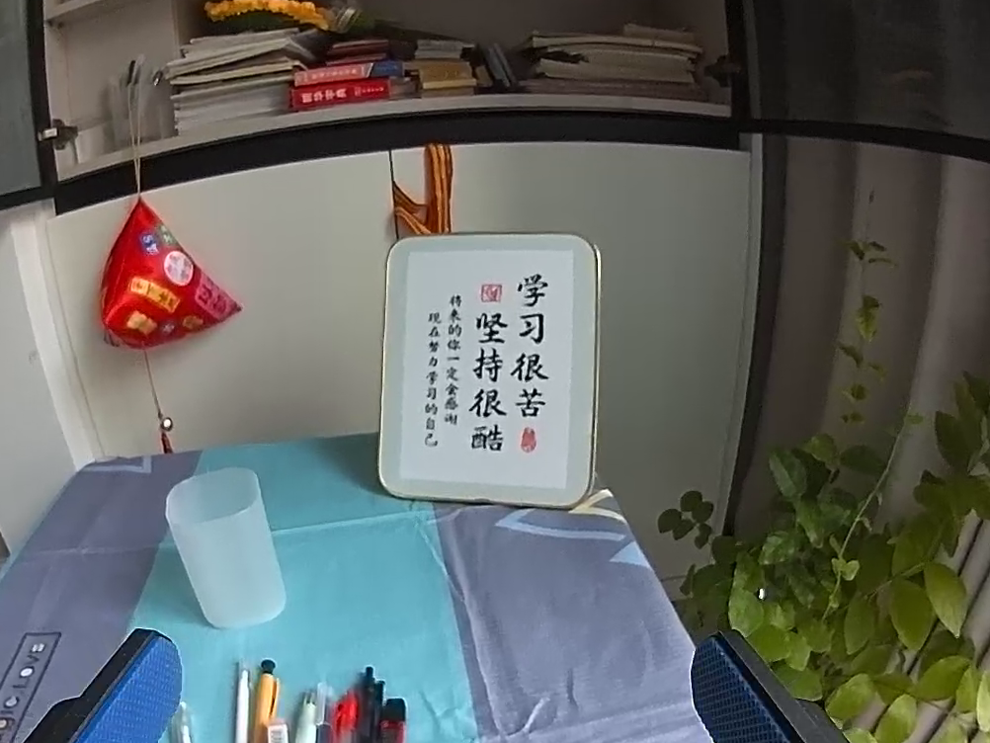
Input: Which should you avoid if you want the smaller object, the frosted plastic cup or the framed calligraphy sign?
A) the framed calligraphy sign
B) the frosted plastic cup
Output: A
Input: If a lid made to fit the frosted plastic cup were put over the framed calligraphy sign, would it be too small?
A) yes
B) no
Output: A
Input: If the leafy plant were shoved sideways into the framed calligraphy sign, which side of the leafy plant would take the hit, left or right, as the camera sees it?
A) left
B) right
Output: A
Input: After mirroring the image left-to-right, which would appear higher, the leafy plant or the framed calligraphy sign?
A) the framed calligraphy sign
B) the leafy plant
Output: A
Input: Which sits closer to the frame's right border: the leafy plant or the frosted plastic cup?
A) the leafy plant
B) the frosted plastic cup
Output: A
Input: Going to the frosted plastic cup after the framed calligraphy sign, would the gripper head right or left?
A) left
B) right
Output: A
